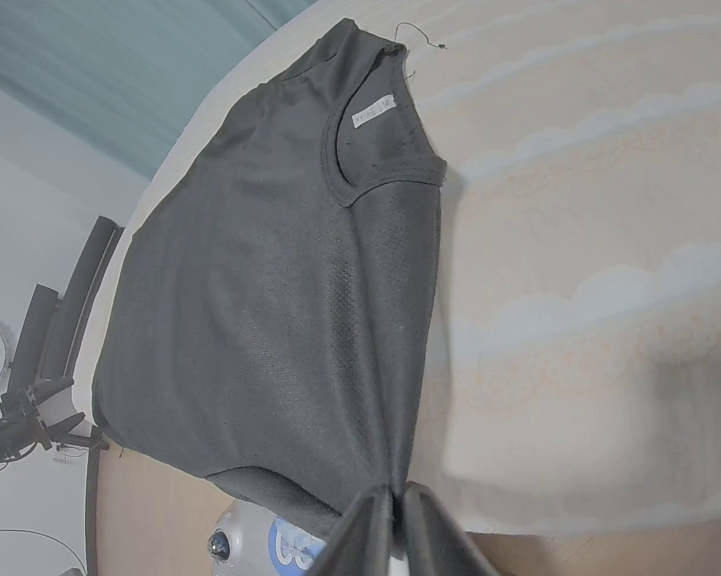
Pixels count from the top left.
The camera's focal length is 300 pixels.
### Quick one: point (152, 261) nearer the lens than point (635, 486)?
No.

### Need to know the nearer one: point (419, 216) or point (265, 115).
Point (419, 216).

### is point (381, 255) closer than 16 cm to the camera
Yes.

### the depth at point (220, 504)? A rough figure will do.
75 cm.

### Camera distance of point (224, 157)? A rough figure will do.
35 cm.

